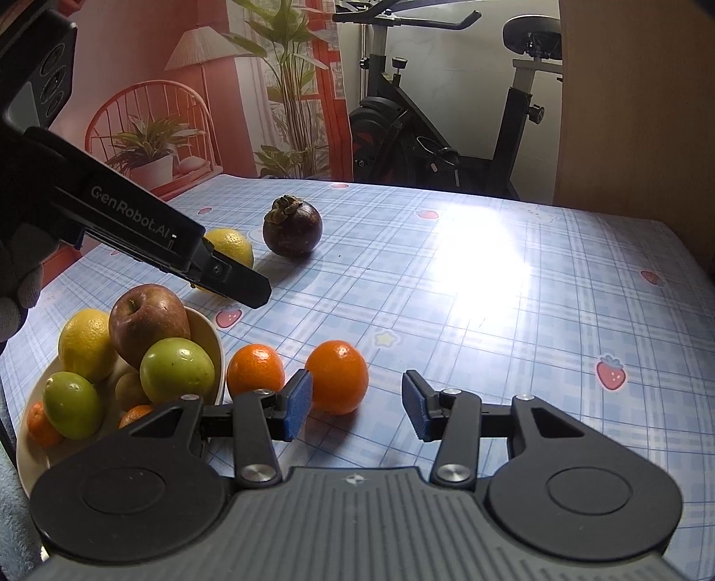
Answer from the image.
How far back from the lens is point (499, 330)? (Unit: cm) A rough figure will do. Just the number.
22
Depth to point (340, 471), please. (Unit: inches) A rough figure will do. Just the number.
2
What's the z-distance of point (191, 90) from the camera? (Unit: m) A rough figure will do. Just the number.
0.77
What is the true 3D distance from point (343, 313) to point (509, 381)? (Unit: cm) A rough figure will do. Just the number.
13
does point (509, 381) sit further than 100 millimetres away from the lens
yes
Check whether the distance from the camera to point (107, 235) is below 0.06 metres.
no
